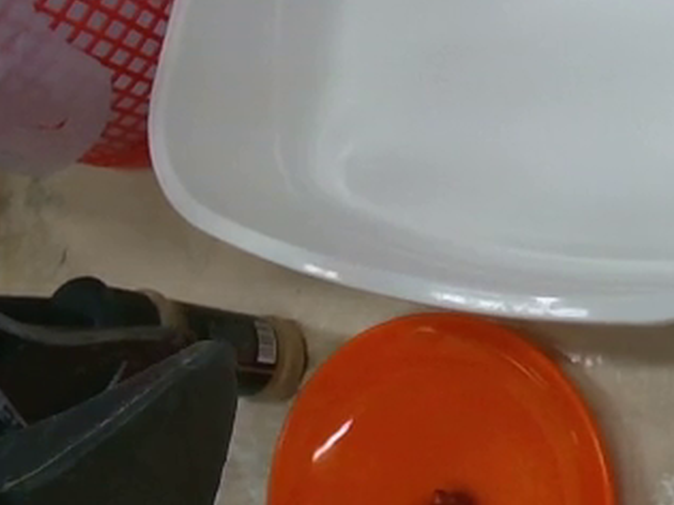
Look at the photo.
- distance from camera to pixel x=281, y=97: 16in
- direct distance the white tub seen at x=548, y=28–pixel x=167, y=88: 6in
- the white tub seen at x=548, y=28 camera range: 14in
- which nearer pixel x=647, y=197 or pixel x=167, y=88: Pixel x=647, y=197
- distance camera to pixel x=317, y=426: 14in
